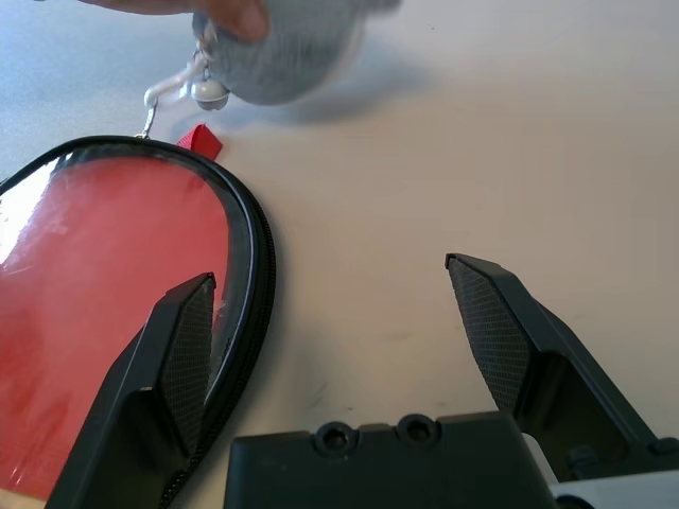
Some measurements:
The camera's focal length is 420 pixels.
How much distance separates the camera from point (401, 456)? In inches, please.

2.4

Based on this photo, what's the distance between point (435, 277) and point (120, 291)? In inches, please.

5.4

How far is point (66, 308) from me, looking through this camera? In inches, please.

7.1

Please report the distance between the lens and point (435, 277). In inches, please.

7.3

